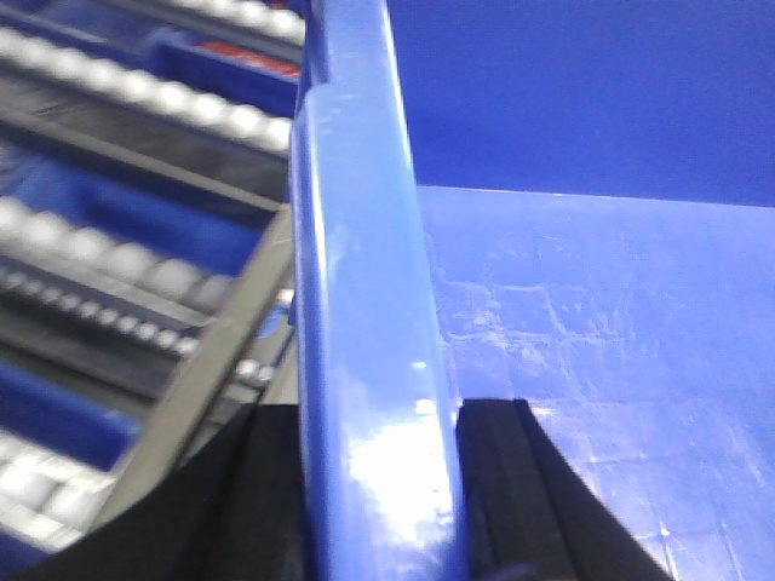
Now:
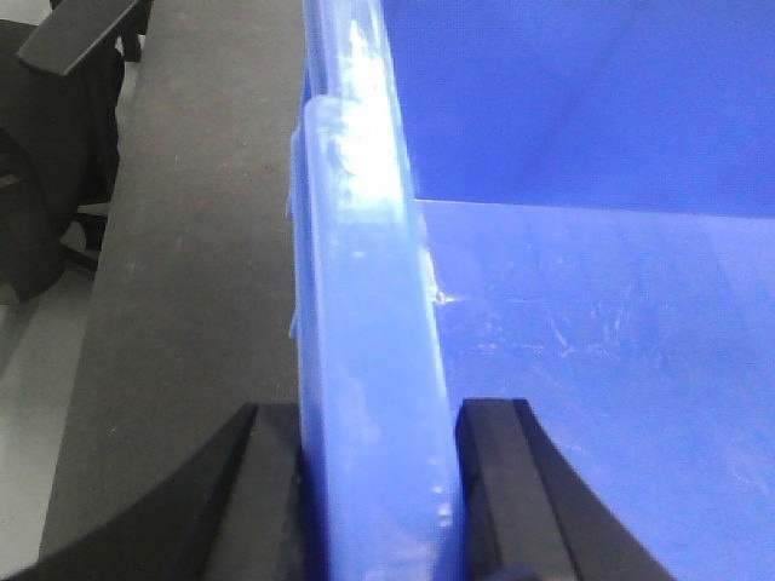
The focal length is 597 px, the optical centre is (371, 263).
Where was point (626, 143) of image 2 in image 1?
[625, 127]
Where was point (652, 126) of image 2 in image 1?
[650, 109]
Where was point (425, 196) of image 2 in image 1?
[426, 182]
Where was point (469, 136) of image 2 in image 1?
[468, 120]
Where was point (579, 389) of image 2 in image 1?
[578, 373]
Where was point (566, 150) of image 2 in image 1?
[565, 134]
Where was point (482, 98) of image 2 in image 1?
[481, 81]
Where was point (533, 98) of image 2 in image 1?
[532, 80]
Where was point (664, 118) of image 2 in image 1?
[663, 101]
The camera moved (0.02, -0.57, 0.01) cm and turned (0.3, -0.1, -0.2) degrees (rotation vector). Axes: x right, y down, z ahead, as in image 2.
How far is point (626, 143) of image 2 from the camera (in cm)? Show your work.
In image 1: (625, 127)
Lens distortion: small
With the camera's turn undone = (625, 127) rotated by (-0.3, 0.1, 0.2) degrees = (626, 131)
Parallax in y = 131 − 143 = -12 px
Pixels from centre = 131 − 263 = -132 px
Depth = (focal length × move down − pixels from centre × move ahead) ÷ parallax = (597 × (-0.57) − (-132) × 0.01) ÷ (-12) = (-340.29 − (-1.32)) ÷ (-12) = -338.97 ÷ (-12) = 28.2 cm
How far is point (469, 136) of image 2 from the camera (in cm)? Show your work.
In image 1: (468, 120)
Lens distortion: small
With the camera's turn undone = (468, 120) rotated by (-0.3, 0.1, 0.2) degrees = (469, 124)
Parallax in y = 124 − 136 = -12 px
Pixels from centre = 124 − 263 = -139 px
Depth = (focal length × move down − pixels from centre × move ahead) ÷ parallax = (597 × (-0.57) − (-139) × 0.01) ÷ (-12) = (-340.29 − (-1.39)) ÷ (-12) = -338.9 ÷ (-12) = 28.2 cm
